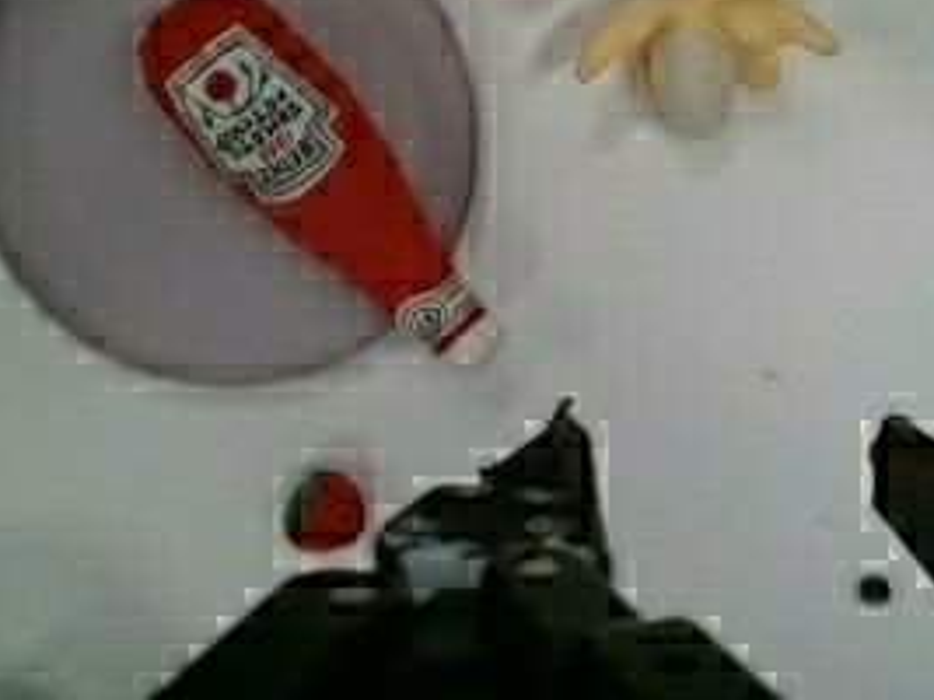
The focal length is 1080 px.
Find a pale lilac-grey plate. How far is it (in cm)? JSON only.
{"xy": [85, 211], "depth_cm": 50.3}
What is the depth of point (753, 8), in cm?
51.0
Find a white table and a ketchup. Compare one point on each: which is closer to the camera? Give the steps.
White table: at (855, 264), depth ≈ 54.1 cm
Ketchup: at (295, 183), depth ≈ 48.3 cm
Compare the depths: 48.3 < 54.1
Closer to the camera: ketchup
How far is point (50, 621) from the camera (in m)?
0.53
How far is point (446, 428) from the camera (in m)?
0.53
